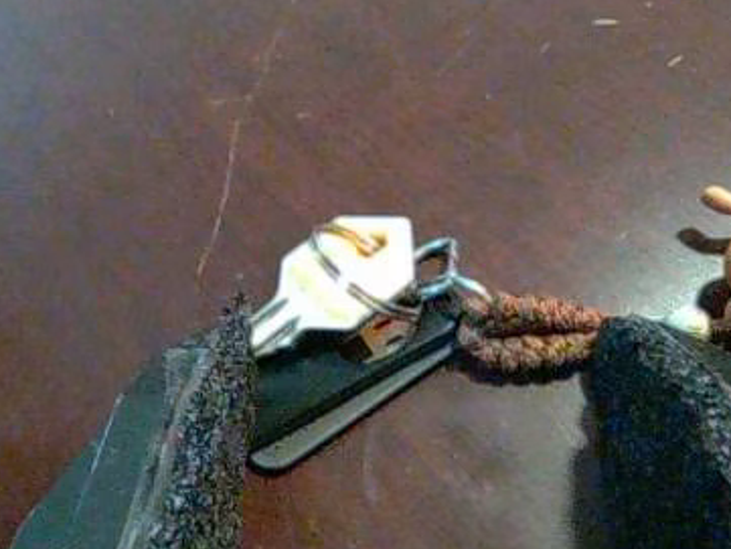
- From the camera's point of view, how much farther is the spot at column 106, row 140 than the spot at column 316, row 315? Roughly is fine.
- Roughly 4 cm
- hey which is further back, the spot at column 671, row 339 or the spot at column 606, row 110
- The spot at column 606, row 110
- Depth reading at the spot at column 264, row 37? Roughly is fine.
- Roughly 16 cm
